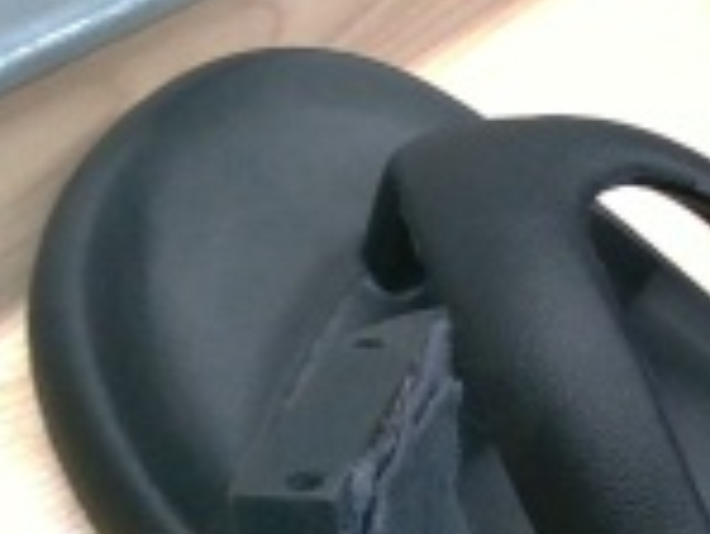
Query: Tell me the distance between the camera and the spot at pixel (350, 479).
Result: about 7.8 cm
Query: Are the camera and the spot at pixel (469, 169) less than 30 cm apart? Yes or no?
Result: yes
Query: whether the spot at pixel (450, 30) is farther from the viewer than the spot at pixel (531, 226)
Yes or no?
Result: yes
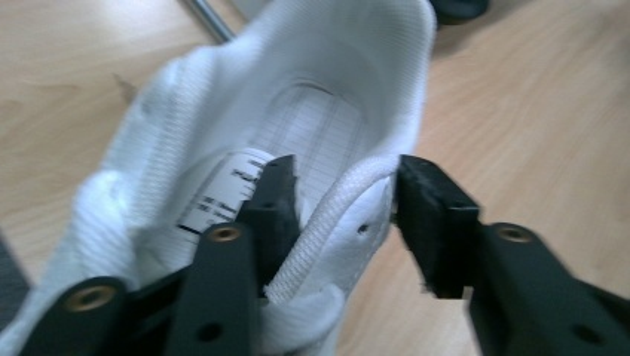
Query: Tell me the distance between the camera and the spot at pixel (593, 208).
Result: about 25.0 cm
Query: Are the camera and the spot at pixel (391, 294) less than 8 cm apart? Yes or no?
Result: no
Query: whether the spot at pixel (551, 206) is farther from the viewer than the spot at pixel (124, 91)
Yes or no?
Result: yes
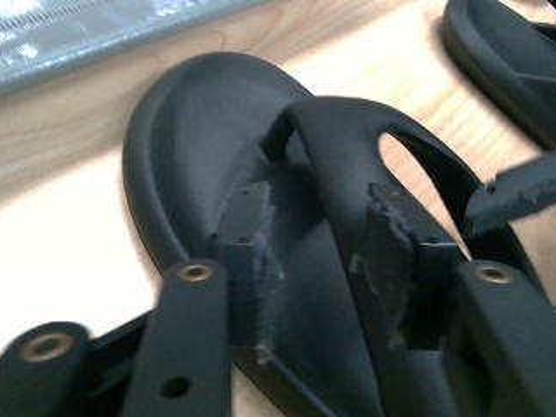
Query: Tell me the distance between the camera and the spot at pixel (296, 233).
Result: about 15.7 cm
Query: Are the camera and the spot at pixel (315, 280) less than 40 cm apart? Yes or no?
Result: yes
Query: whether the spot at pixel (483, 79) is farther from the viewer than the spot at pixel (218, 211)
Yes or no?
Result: yes
